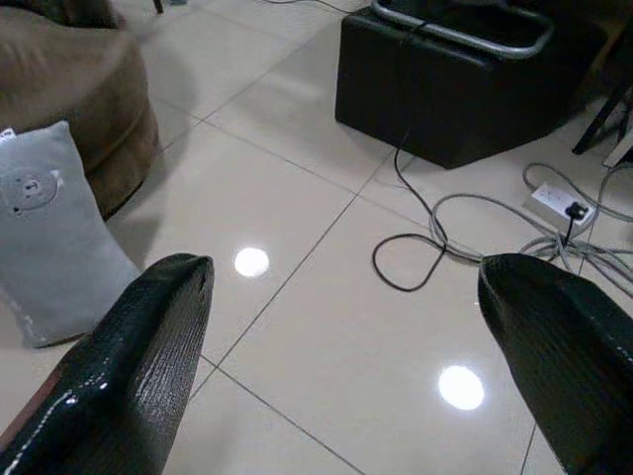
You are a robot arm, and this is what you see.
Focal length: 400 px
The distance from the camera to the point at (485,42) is 861 mm.
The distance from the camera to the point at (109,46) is 840 mm.
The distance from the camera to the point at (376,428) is 725 mm.
